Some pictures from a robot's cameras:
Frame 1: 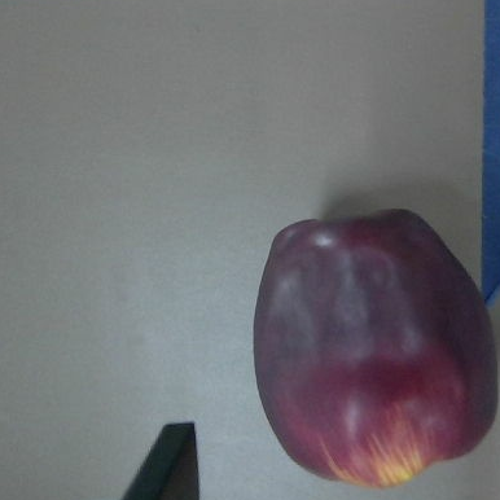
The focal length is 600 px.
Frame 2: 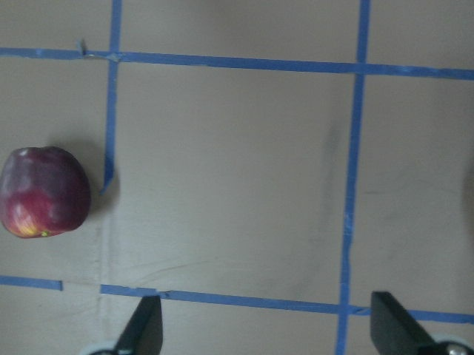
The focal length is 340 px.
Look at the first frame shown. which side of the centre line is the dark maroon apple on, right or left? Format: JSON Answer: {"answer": "right"}
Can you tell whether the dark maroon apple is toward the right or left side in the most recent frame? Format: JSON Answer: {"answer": "left"}
